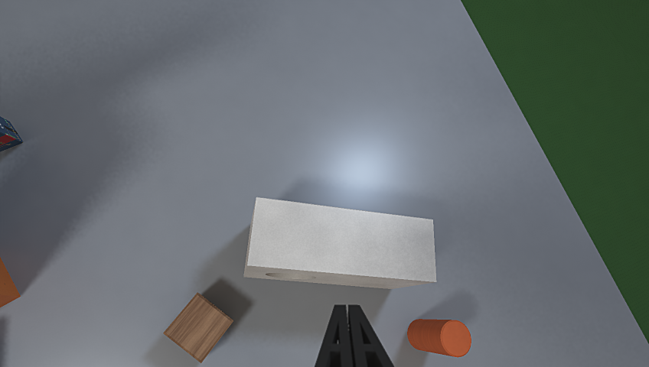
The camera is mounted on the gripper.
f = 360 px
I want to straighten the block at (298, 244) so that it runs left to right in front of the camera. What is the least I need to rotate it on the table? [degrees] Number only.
3

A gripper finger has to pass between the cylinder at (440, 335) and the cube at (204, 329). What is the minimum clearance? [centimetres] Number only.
13.7

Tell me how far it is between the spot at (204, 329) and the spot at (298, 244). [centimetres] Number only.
8.2

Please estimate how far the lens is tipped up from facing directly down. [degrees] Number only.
24

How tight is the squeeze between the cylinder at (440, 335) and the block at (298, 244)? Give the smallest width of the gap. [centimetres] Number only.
3.0

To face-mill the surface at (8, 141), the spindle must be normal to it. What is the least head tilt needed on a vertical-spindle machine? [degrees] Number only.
71

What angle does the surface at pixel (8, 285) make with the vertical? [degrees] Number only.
0

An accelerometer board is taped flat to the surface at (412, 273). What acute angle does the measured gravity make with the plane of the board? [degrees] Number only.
90

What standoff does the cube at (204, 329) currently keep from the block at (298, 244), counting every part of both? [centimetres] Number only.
2.8

